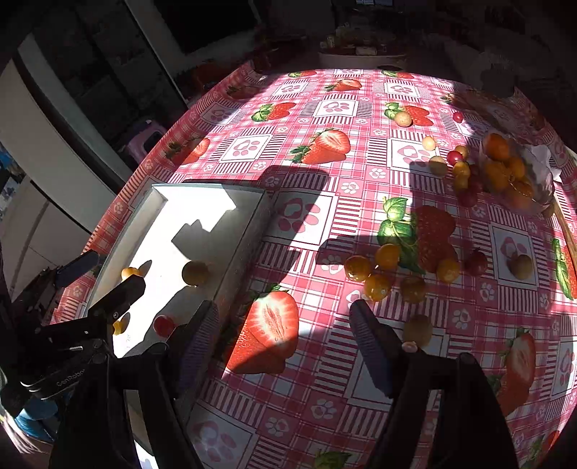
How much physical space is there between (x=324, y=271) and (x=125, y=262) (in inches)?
11.09

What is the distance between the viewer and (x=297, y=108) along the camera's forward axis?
0.36 metres

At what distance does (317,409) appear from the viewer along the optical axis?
0.14 meters

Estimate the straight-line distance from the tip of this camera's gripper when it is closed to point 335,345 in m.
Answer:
0.07

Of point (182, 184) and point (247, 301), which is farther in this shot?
point (182, 184)

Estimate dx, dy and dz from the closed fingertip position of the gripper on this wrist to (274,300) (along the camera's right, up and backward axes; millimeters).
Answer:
(-8, -11, -62)

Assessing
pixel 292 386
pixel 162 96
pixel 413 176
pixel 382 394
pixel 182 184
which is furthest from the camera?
pixel 162 96

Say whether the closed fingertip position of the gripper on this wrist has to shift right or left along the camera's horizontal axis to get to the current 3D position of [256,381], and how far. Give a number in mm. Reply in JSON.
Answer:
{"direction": "left", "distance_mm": 23}

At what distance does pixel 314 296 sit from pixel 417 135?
26.9 centimetres

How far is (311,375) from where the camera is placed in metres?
0.15

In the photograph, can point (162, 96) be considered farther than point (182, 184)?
Yes

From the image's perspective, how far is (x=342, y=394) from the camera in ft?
0.45

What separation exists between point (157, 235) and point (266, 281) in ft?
0.60

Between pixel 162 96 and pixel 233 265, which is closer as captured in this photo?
pixel 233 265

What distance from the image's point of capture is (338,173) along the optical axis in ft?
0.81

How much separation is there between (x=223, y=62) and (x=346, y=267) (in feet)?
9.10

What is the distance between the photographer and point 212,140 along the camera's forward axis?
375mm

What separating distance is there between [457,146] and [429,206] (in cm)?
11.5

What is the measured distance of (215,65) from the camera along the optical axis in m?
1.57

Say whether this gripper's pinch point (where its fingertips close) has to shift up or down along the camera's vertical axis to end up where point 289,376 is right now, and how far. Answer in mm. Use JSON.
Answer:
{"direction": "down", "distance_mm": 67}

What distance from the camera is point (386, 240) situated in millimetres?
190

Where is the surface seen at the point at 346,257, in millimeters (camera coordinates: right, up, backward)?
(57, -10, -193)

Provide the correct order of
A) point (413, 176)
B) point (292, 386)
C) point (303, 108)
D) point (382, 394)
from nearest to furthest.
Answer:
1. point (382, 394)
2. point (292, 386)
3. point (413, 176)
4. point (303, 108)

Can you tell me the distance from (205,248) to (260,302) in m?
0.09

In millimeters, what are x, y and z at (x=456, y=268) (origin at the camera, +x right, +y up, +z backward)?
(143, -18, -141)

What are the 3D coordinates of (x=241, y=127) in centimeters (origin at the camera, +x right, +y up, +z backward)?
(-7.9, 22.4, -37.1)

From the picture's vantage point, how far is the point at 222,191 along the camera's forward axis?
9.44 inches
